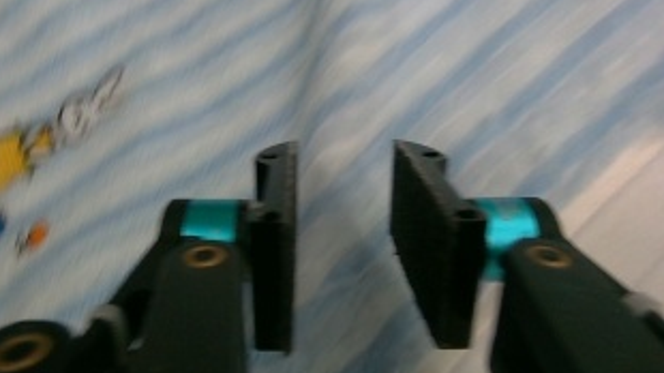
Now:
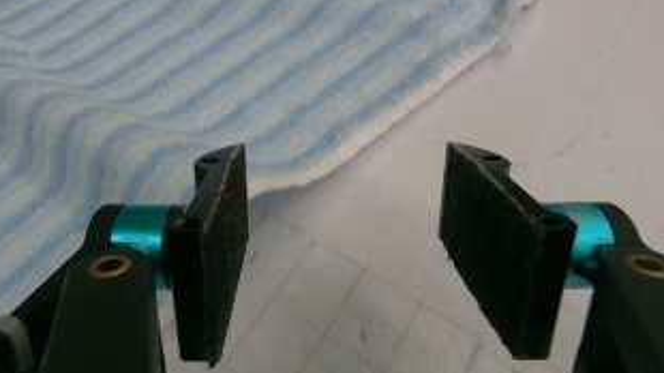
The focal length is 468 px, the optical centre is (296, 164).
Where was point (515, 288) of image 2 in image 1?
on the gripper
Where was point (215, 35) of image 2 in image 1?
out of view
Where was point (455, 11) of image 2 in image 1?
out of view
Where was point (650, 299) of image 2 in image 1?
on the gripper
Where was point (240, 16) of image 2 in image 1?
out of view
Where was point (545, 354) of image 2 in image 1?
on the gripper
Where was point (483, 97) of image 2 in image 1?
out of view
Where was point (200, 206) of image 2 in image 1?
on the gripper
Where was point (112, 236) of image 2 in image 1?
on the gripper
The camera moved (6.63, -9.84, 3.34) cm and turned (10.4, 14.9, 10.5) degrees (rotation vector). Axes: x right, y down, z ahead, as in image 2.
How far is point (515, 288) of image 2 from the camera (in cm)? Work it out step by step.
Match in image 1: it moves with the camera, so can't triangulate
Depth ≈ 7.6 cm
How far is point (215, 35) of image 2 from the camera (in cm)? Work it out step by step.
Match in image 1: out of view, so can't triangulate
Depth ≈ 21.7 cm
